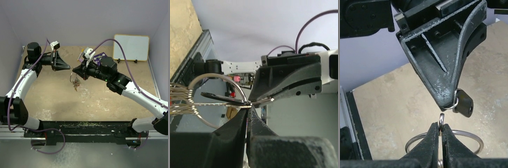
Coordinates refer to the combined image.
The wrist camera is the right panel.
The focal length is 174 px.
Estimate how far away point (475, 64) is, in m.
0.65
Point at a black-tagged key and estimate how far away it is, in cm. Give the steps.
Pixel: (464, 103)
Opposite edges: (462, 114), (466, 93)
Apparent span = sqrt((466 - 462)^2 + (114 - 93)^2) = 21 px
True span: about 2.2 cm
Distance from the camera = focal length * true span / apparent span = 174 * 2.2 / 21 = 18.2 cm
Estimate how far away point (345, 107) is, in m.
0.62
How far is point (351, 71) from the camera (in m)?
0.65
